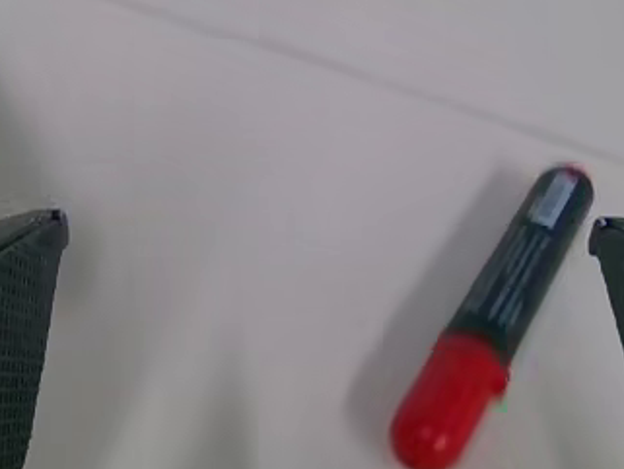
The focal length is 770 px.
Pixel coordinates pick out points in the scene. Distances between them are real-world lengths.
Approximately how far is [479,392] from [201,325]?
6.4cm

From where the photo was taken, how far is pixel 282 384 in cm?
17.3

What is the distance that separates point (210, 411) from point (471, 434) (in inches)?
2.19

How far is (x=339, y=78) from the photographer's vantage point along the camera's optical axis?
0.903 feet

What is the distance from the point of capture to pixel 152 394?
6.41 inches

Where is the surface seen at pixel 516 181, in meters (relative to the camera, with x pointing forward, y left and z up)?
(0.252, -0.065, 0.017)

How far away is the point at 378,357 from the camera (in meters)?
0.18

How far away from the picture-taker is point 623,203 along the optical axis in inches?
10.19

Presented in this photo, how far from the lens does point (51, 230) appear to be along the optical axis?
95mm

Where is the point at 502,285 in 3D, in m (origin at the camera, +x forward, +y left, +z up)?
(0.197, -0.047, -0.012)

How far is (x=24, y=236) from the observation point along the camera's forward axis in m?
0.09

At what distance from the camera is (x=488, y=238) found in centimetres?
22.6

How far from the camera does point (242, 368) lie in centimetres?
17.4

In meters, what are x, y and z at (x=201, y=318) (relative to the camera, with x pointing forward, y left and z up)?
(0.181, 0.026, -0.020)

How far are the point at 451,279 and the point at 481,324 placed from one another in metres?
0.03

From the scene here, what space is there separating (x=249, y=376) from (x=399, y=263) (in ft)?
0.19
